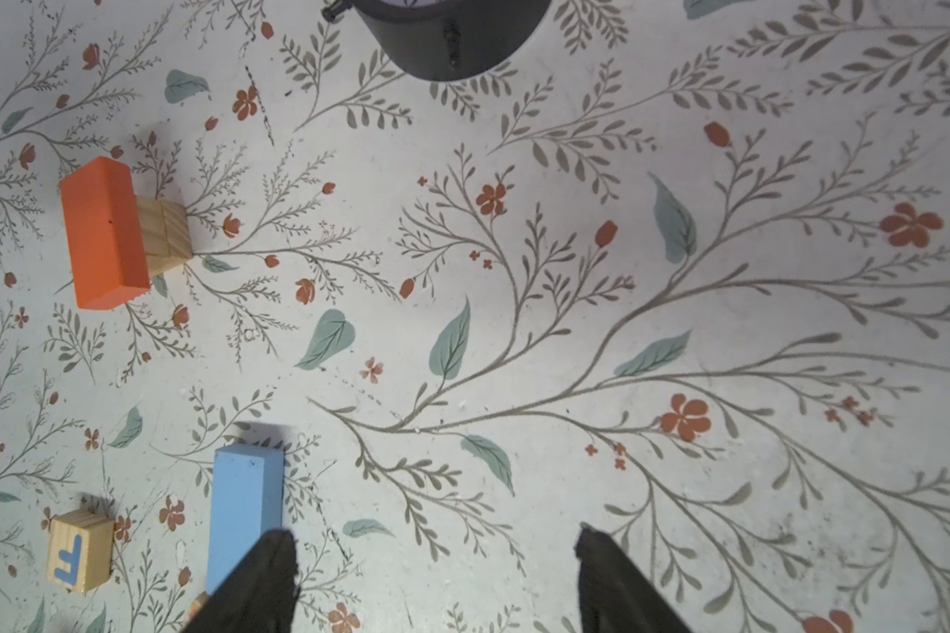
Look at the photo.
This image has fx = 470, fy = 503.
Gripper-to-orange-red block near (x=110, y=273) alignment offset, please. Answer in a sentence. I'd say 5.6 inches to the left and 0.0 inches up.
distance from fingertips to the blue block near (x=246, y=469)? Tell me briefly. Close to 5.8 inches.
Along the approach axis only, how far from the fingertips to the orange-red block near (x=110, y=273)? Tell me briefly. 5.1 inches ahead.
